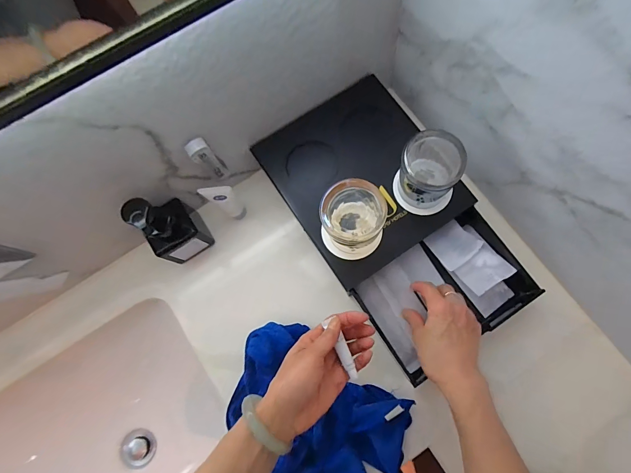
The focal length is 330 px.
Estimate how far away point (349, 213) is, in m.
0.391
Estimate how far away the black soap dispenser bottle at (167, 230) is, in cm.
47.1
